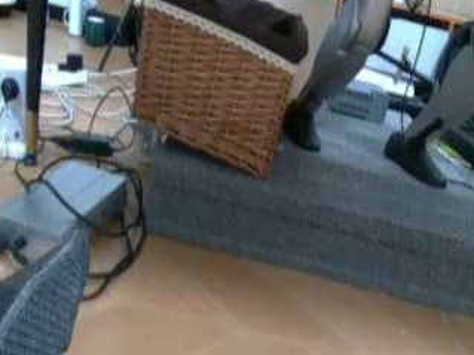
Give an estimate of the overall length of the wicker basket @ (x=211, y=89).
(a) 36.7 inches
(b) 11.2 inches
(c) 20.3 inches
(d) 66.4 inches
(b)
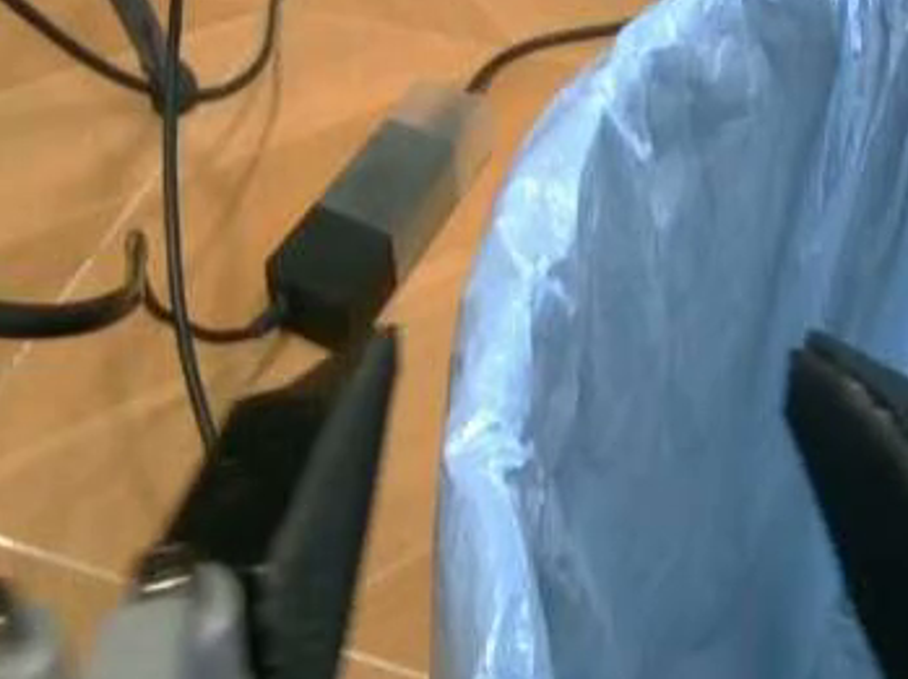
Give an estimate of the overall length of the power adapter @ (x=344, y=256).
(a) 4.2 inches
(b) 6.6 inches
(b)
